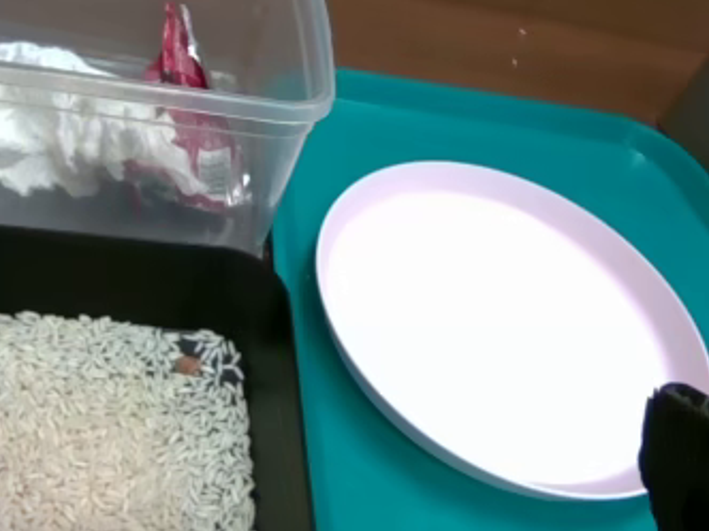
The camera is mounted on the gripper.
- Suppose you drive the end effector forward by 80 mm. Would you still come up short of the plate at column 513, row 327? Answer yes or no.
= Yes.
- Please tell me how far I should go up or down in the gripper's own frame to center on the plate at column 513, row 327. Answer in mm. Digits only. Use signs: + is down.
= 136
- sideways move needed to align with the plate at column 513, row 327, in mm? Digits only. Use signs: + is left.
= -92
